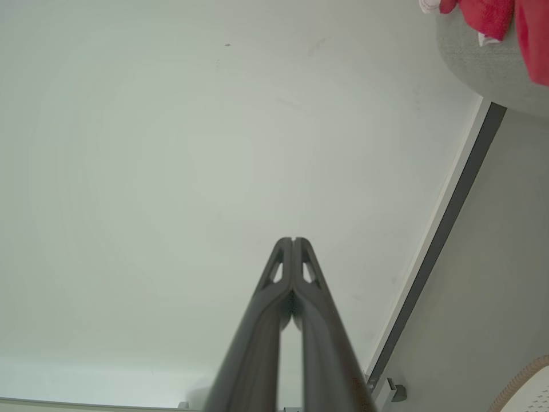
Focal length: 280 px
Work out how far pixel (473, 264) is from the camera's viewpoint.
Pixel (473, 264) sits about 622 millimetres away.
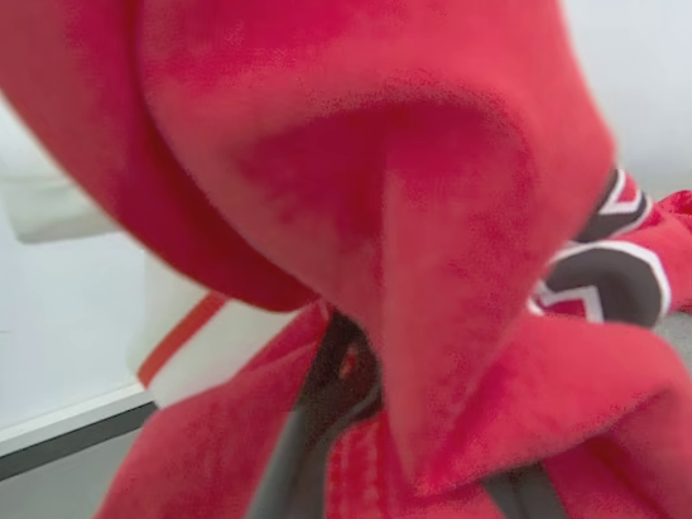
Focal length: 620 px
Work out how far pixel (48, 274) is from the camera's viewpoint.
Pixel (48, 274) sits about 611 millimetres away.
